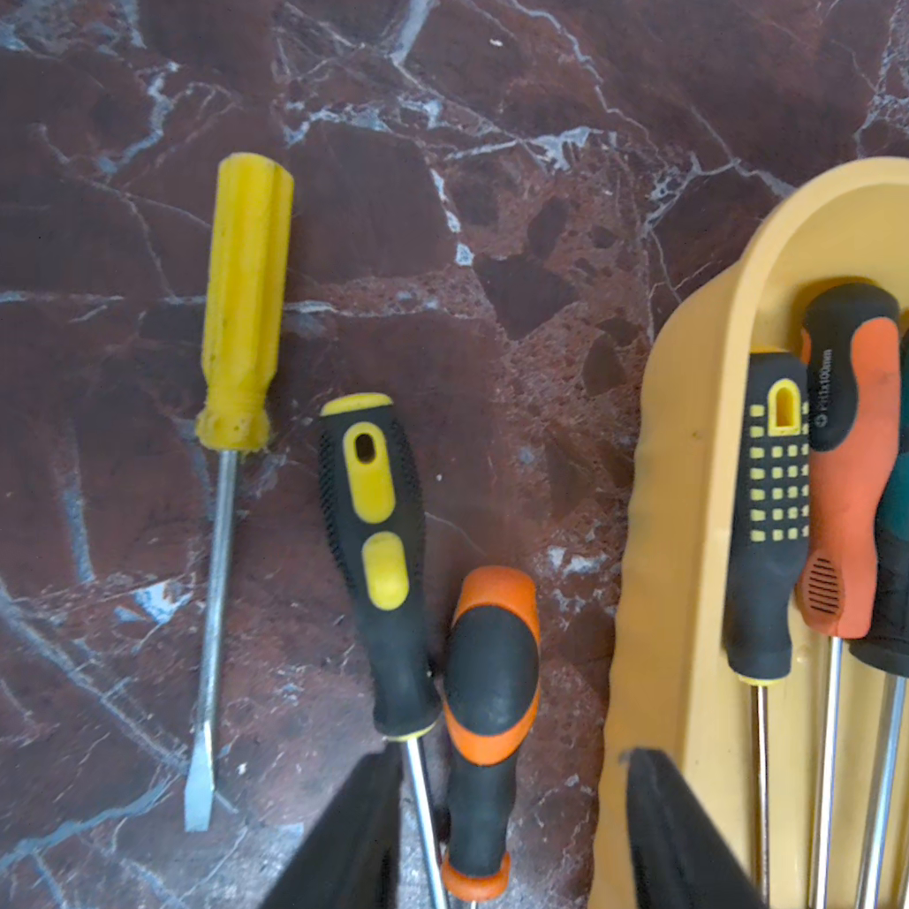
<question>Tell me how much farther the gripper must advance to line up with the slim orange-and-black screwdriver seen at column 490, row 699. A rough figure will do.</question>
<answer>46 millimetres</answer>
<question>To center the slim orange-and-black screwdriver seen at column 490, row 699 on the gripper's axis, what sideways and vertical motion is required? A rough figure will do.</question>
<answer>left 5 millimetres and down 34 millimetres</answer>
